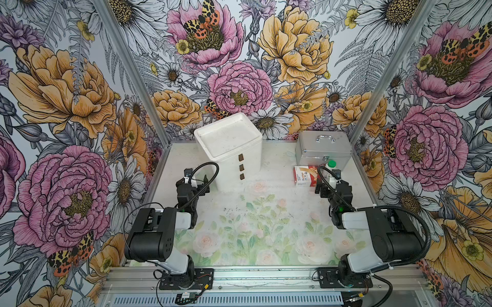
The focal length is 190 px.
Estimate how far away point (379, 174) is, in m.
1.021
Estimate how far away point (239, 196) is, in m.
0.990
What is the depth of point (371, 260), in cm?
54.1
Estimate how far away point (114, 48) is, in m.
0.801
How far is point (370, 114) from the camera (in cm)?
108.8
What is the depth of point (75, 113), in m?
0.623
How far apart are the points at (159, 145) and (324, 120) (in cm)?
101.8
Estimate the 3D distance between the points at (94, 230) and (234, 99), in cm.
82.8
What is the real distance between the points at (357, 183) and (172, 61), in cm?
111.5
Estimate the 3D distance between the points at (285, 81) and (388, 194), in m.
0.757
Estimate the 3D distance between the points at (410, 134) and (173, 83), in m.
1.113
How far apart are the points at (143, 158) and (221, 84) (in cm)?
56.6
